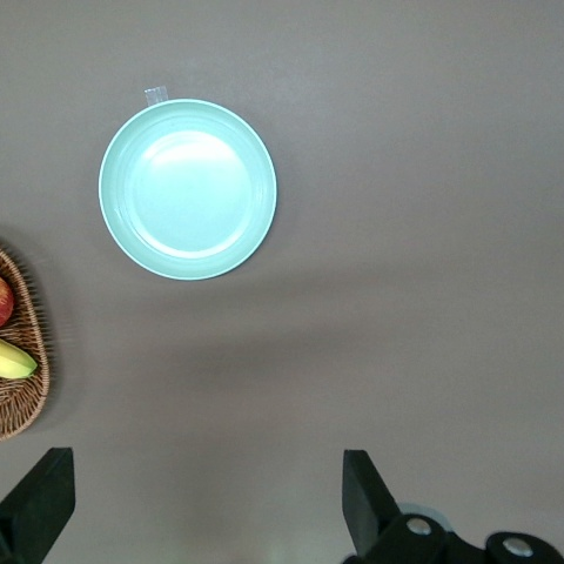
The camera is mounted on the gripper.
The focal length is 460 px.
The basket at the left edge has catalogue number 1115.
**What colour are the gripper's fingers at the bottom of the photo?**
Black

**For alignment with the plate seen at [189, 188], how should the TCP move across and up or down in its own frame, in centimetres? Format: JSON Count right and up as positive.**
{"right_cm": -4.6, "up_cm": 14.3}

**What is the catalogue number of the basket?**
1115

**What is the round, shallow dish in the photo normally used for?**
It is normally used for serving or eating food.

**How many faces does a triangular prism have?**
Five

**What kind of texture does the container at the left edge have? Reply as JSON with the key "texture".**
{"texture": "woven"}

